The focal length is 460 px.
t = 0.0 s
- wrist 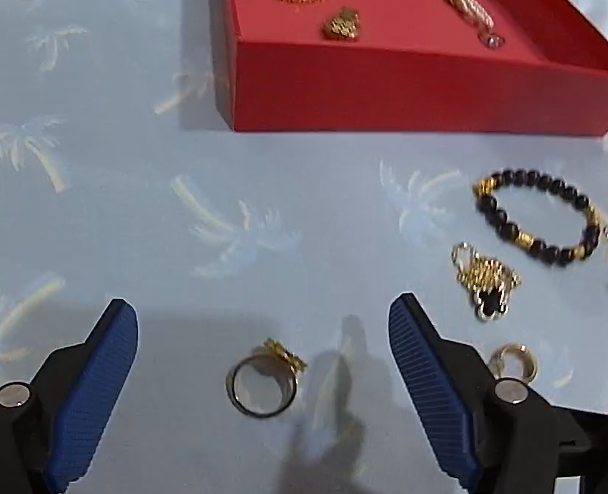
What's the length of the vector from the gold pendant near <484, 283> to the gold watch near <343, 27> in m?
0.167
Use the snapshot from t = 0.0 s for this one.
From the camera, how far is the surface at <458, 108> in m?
0.205
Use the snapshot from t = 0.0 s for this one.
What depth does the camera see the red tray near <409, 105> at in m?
0.199
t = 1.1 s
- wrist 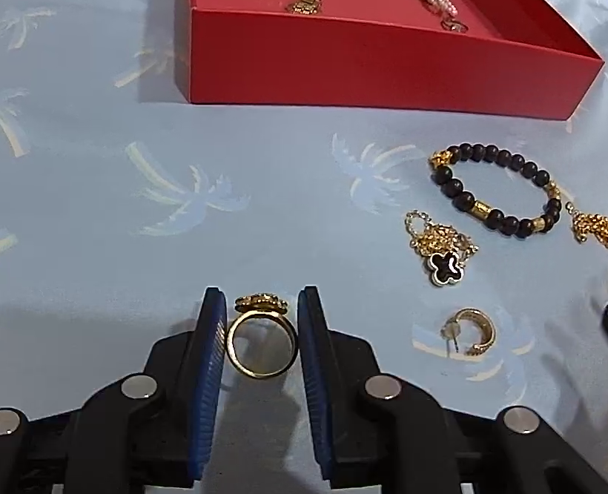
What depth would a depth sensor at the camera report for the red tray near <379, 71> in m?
0.199
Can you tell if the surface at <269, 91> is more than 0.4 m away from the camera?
no
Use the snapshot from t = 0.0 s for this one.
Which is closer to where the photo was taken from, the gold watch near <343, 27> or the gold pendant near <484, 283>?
gold pendant
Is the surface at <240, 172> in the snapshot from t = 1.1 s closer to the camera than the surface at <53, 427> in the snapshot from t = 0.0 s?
no
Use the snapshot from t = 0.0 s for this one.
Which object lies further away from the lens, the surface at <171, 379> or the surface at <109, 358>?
surface at <171, 379>
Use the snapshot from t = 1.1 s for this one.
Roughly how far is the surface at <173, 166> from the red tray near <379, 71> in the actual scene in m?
0.104
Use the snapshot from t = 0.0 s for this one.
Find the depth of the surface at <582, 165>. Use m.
0.227
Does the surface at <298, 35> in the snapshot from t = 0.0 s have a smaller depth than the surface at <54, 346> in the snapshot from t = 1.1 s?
no
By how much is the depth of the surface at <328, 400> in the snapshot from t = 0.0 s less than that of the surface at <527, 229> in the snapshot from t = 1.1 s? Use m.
0.047
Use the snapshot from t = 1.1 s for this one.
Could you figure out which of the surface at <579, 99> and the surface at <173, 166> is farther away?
surface at <579, 99>
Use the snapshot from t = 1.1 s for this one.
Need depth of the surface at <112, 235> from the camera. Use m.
0.147
